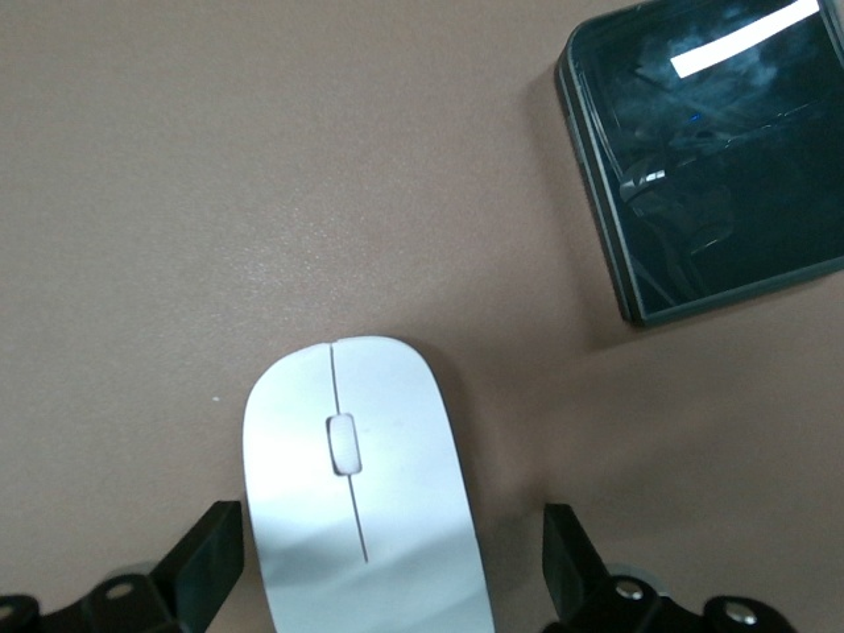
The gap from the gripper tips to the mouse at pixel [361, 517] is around 1.3 in.
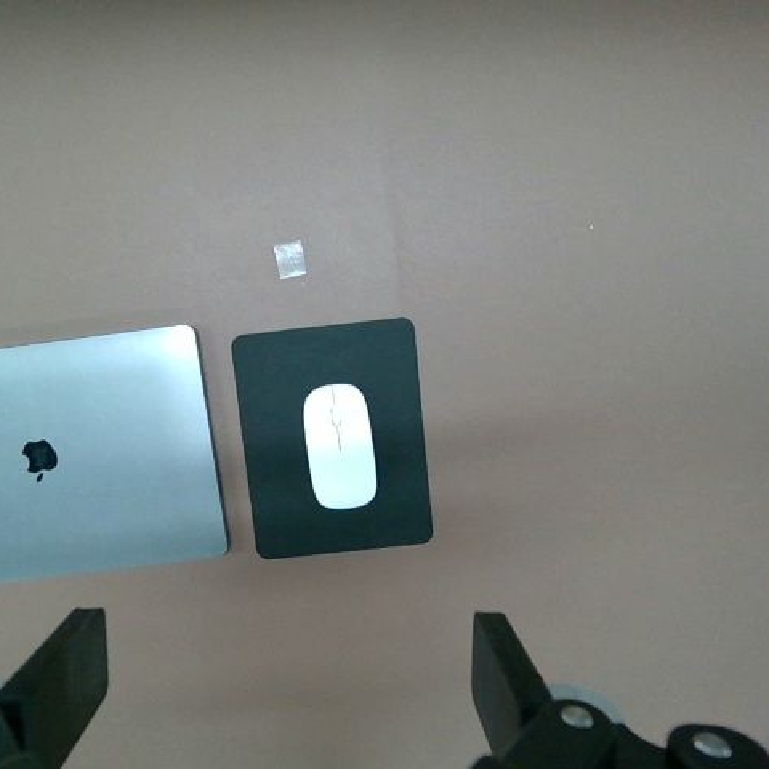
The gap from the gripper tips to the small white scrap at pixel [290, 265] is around 16.4 in.
